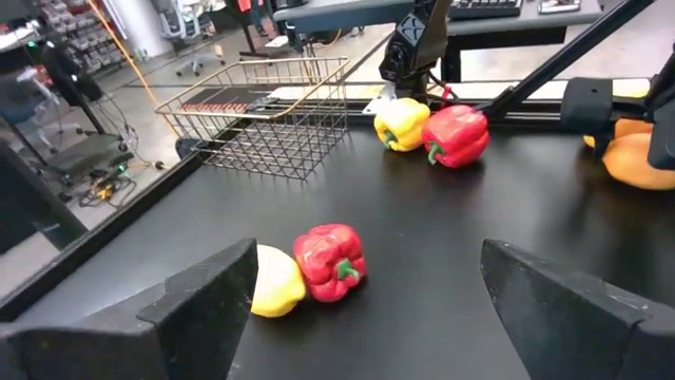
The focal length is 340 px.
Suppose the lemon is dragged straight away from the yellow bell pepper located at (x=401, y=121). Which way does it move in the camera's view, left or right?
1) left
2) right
1
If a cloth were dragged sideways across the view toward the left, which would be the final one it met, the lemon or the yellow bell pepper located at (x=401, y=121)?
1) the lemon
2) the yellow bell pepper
1
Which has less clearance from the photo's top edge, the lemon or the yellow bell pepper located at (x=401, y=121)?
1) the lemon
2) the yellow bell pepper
2
